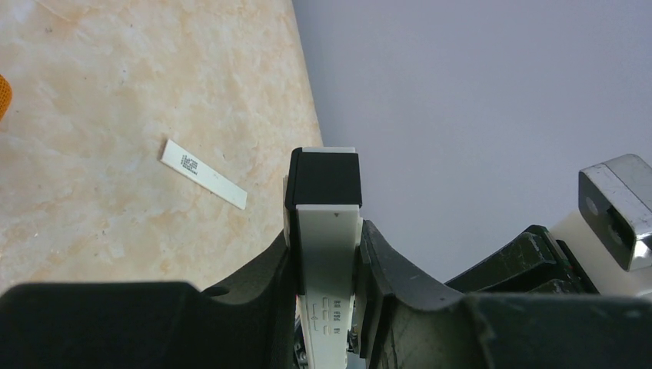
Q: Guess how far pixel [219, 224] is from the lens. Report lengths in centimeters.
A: 43.2 cm
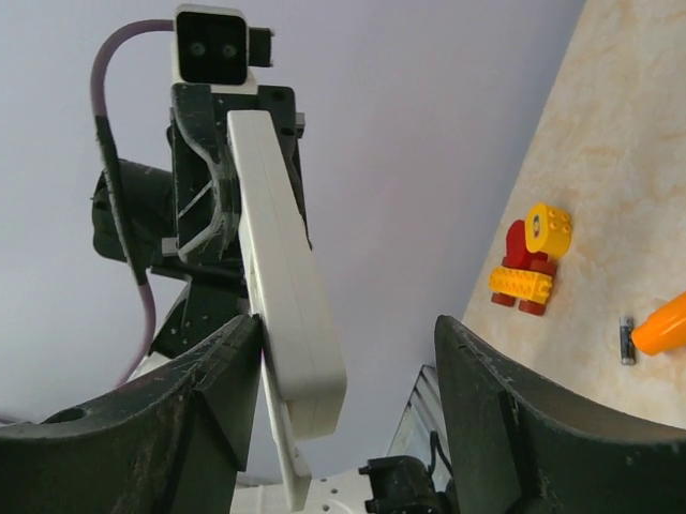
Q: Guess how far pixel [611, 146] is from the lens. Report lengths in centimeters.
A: 48.7 cm
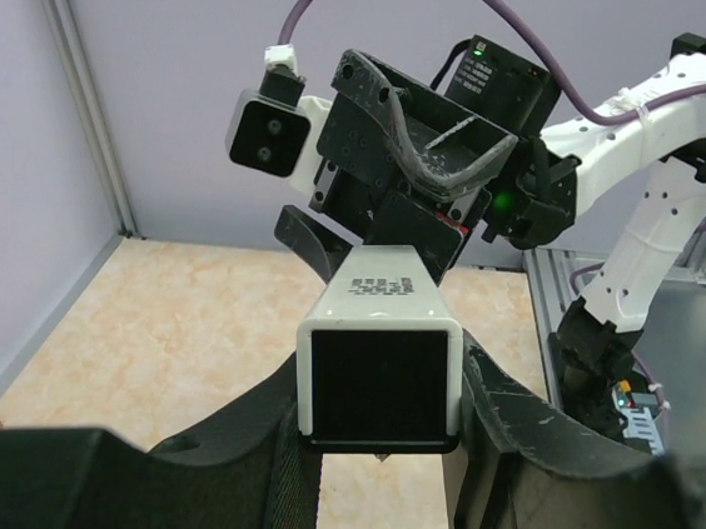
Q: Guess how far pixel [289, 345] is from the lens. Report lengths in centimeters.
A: 78.0 cm
